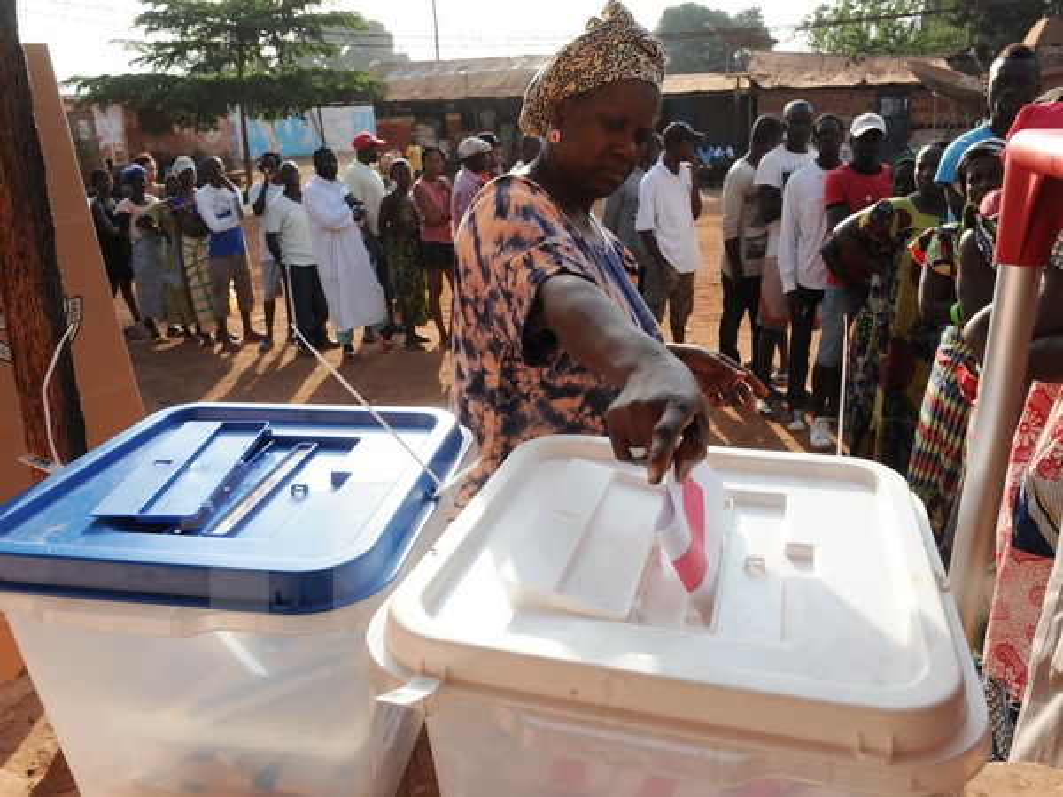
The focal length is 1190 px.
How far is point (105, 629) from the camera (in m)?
1.029
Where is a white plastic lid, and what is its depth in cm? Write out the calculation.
Pixel: (768, 634)
Endpoints: (417, 571), (964, 645)
Size in the image = sqrt((964 - 417)^2 + (645 - 571)^2) = 552 px
Real size: about 43.8 cm
Depth = focal length * real size / size in the image = 1190 * 43.8 / 552 = 94.4 cm
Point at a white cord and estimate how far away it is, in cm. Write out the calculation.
Pixel: (371, 410)
Endpoints: (284, 271), (450, 487)
Size in the image = sqrt((450 - 284)^2 + (487 - 271)^2) = 272 px
Real size: about 26.0 cm
Depth = focal length * real size / size in the image = 1190 * 26.0 / 272 = 113.8 cm
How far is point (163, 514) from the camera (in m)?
1.078
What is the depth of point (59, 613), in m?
1.031
